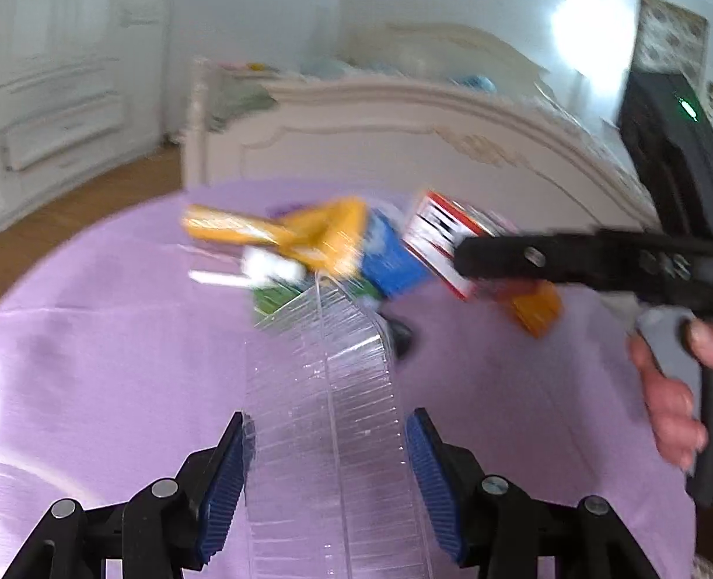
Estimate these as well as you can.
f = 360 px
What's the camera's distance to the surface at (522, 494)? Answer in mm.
roughly 68 millimetres
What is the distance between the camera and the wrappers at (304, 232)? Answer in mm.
roughly 252 millimetres
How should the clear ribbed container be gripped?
Squeeze it gently from both sides, since the clear plastic looks thin and could flex.
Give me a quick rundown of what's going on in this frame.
A black gripper is holding a clear ribbed plastic container over a round table, with a pile of colorful packets and small items behind it. A second black gripper device, held by a hand on the right, reaches over the pile by a red and white packet. Pale furniture with a carved, curved panel is in the background.
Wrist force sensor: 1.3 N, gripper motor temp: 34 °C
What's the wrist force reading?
1.3 N
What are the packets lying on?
They're on a round table with a light purple covering.
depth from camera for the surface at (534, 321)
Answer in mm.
roughly 268 millimetres
